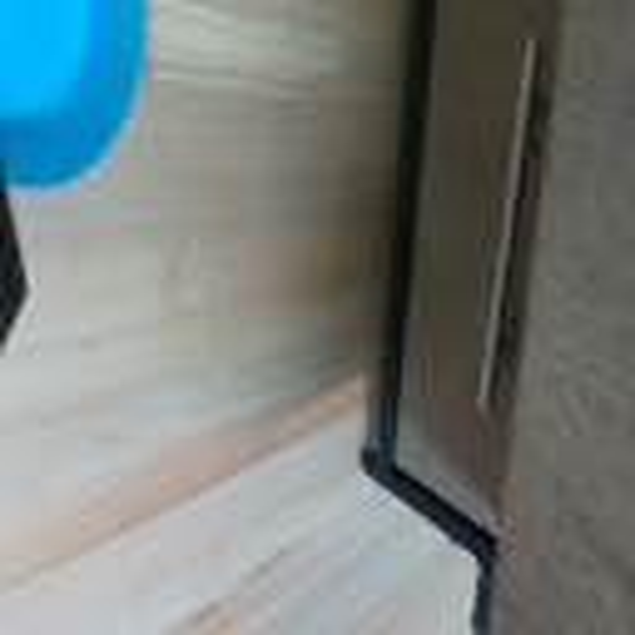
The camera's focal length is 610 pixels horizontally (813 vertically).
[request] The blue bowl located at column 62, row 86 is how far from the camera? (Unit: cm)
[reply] About 32.7 cm
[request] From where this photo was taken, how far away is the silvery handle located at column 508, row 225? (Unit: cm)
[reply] About 51.0 cm
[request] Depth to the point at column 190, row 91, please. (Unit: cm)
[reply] About 38.8 cm
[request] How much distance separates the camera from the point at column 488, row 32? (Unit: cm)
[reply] About 50.8 cm
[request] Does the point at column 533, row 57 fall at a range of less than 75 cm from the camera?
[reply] Yes
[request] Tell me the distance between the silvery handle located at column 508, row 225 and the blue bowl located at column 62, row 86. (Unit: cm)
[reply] About 34.7 cm
